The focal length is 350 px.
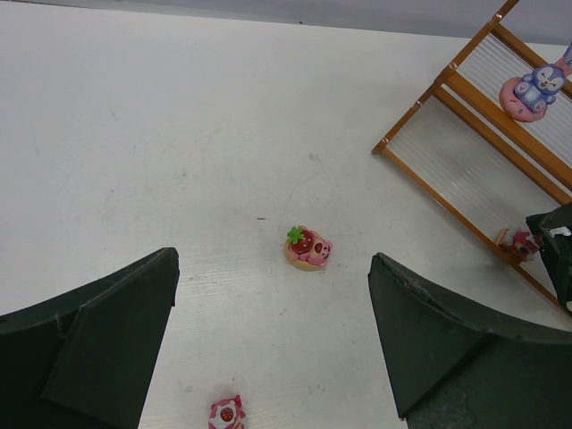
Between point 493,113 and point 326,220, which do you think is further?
point 326,220

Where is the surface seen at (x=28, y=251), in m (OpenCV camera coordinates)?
(-0.314, 0.041, 0.426)

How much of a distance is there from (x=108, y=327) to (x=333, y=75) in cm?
58.6

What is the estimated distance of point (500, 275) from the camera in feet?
1.77

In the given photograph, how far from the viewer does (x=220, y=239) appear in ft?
1.56

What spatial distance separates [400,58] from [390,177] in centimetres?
24.4

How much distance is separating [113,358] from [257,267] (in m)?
0.38

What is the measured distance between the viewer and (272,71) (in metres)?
0.57

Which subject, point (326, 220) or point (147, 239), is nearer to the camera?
point (147, 239)

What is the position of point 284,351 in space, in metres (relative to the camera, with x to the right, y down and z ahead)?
(0.001, 0.170, 0.448)

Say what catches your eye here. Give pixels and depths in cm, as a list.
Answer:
- pink toy (308, 248): 44.9 cm
- red toy (227, 413): 36.2 cm
- table (134, 134): 49.6 cm

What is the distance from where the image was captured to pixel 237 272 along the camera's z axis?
0.47m

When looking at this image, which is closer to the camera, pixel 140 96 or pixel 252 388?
pixel 252 388

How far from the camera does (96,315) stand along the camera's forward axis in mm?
85

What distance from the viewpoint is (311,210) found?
0.51m

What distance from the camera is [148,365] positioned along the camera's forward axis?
0.12m

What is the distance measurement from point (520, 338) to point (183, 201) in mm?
458

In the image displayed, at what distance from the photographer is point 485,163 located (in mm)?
594
